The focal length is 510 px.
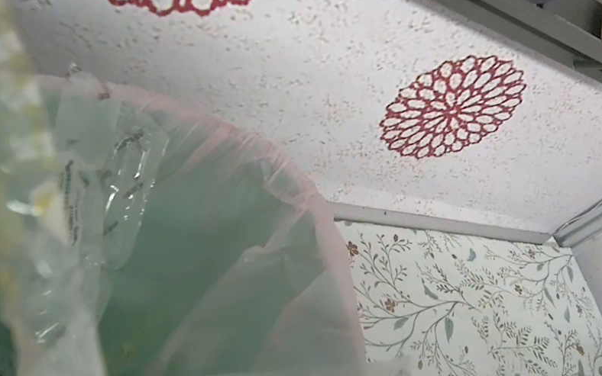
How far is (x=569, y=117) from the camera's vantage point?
0.604 metres

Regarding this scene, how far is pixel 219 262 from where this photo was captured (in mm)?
261

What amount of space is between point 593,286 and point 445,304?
15.27 inches

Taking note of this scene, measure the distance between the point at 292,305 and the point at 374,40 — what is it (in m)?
0.290

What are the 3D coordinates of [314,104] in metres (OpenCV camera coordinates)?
(0.014, -0.079, 0.508)

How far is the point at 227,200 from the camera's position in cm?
24.7

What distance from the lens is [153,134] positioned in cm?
21.8

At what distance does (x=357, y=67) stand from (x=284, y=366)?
1.051 ft

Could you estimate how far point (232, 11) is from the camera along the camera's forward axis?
15.82 inches

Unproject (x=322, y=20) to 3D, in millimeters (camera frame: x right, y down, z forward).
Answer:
(19, -132, 422)

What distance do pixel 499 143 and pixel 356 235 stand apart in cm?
21.1

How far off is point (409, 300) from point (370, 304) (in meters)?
0.059

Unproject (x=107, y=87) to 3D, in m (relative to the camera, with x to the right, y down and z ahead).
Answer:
(-0.075, -0.038, 0.210)

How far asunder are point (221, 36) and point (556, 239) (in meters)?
0.713

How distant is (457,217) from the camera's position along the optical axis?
0.752 meters

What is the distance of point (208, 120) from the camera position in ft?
0.751

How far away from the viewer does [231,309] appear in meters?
0.248

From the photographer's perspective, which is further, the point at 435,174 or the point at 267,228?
the point at 435,174

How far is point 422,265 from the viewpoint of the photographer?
0.644 m
